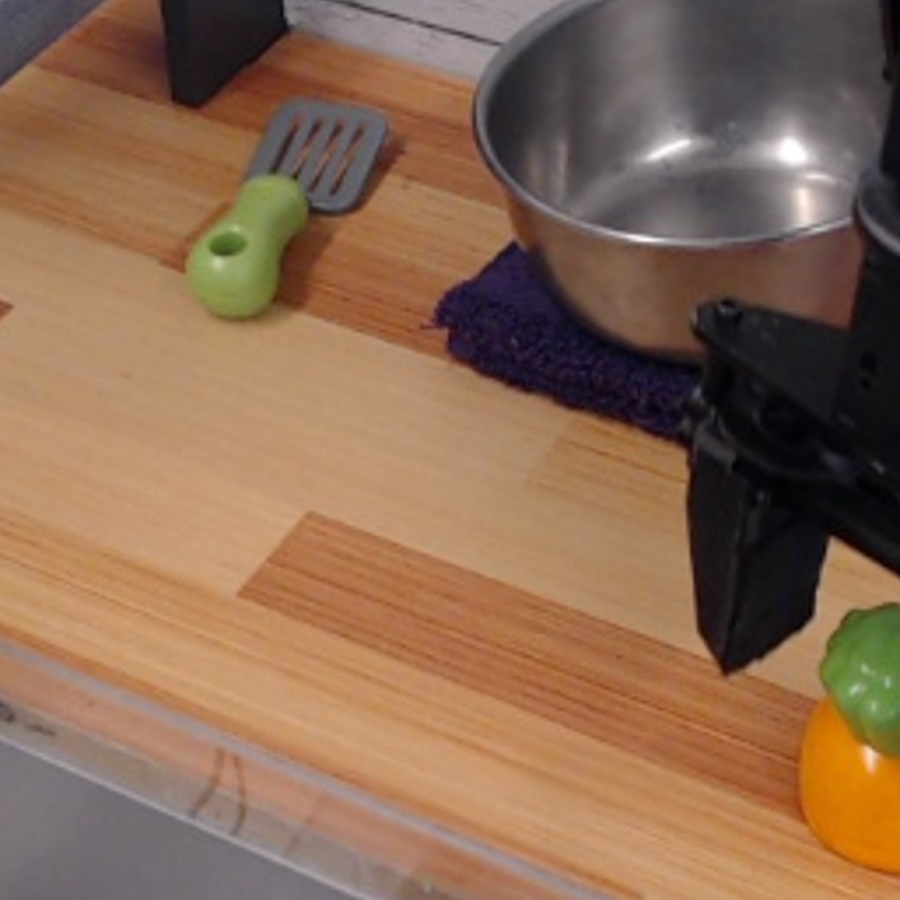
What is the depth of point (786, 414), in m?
0.381
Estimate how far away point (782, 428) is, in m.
0.382
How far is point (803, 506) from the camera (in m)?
0.382
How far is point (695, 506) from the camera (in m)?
0.389
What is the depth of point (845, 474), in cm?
37.7
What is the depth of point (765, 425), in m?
0.379
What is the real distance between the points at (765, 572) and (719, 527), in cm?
1.6
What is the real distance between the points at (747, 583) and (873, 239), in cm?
8.9
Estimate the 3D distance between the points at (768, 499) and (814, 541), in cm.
2.9
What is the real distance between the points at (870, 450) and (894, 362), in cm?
1.7
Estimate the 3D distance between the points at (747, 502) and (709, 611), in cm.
3.0
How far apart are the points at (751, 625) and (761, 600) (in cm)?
0.5
